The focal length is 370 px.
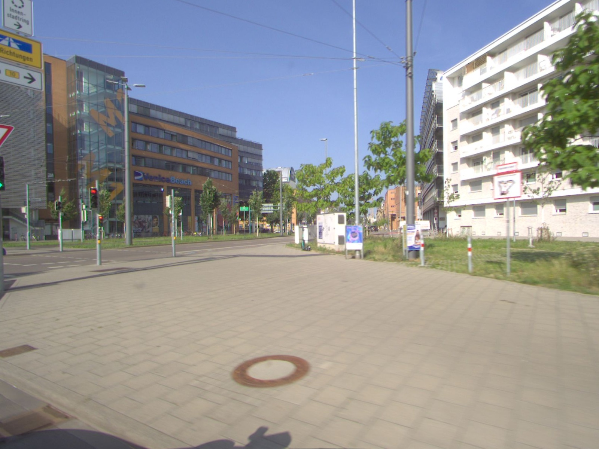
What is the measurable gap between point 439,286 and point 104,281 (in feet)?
27.8

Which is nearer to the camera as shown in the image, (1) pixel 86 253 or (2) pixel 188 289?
(2) pixel 188 289

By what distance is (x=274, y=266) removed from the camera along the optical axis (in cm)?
1231

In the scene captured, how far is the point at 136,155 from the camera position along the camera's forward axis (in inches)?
2982

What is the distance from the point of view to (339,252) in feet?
54.3

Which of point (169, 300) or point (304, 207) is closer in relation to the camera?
point (169, 300)

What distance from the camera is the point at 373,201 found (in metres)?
32.2

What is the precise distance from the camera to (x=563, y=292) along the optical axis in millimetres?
6642

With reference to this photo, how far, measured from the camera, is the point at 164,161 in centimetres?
8044

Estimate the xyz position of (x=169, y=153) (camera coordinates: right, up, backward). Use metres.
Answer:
(-27.80, 14.58, -81.58)

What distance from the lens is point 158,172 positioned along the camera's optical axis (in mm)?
79358

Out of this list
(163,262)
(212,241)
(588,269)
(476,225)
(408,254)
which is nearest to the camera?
(588,269)

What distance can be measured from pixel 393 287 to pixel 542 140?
5.39 m

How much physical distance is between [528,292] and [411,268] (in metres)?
4.07

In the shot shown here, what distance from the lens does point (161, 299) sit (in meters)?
7.20

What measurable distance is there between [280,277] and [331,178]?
1678 centimetres

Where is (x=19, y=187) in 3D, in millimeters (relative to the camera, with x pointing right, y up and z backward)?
(-41420, 5301, -57571)

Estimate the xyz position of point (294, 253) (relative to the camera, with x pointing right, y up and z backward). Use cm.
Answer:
(-20, -133, -1724)

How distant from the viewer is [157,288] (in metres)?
8.61

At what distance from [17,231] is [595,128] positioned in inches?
2717

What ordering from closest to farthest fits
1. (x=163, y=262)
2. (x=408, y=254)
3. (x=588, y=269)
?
(x=588, y=269)
(x=408, y=254)
(x=163, y=262)

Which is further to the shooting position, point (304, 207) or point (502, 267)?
point (304, 207)

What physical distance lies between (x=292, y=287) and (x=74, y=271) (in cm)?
908
